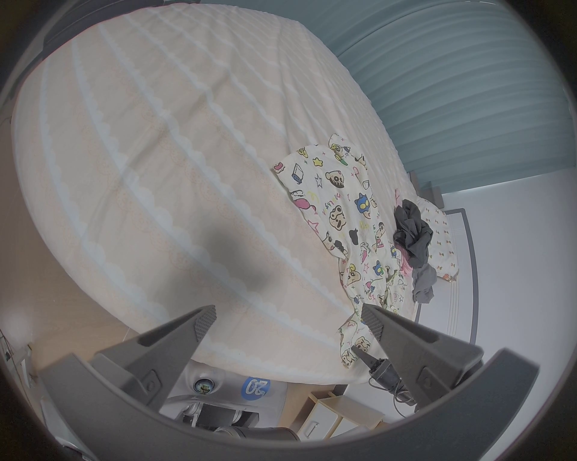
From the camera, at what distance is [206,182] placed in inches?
6.69

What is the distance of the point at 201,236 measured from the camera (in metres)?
0.16

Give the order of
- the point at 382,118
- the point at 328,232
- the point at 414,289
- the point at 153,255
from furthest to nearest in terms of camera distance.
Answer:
1. the point at 382,118
2. the point at 414,289
3. the point at 328,232
4. the point at 153,255

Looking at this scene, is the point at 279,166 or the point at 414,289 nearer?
the point at 279,166

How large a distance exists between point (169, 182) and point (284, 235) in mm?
164

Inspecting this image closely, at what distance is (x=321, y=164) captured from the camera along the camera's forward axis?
0.976 ft

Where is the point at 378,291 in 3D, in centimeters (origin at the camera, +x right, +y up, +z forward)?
(25.8, -17.3, 38.7)

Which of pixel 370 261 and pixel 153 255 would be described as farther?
pixel 370 261

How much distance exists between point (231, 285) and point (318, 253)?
15.4 cm

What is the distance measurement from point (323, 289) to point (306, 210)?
0.471ft

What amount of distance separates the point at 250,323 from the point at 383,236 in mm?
421

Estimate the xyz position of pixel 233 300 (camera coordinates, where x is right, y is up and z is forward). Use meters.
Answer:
(-0.065, -0.084, 0.173)

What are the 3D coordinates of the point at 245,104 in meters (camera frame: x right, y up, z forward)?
(-0.071, 0.213, 0.214)

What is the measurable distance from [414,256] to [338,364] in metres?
0.47

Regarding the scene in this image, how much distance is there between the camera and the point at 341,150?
35.1cm

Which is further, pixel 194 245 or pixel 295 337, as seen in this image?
pixel 295 337

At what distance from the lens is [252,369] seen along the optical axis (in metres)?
0.18

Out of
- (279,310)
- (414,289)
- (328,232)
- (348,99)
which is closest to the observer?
(279,310)

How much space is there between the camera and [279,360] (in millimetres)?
199

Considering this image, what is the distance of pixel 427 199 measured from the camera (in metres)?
1.24

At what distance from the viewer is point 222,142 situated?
0.19 m

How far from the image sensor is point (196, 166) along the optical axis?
0.16 m
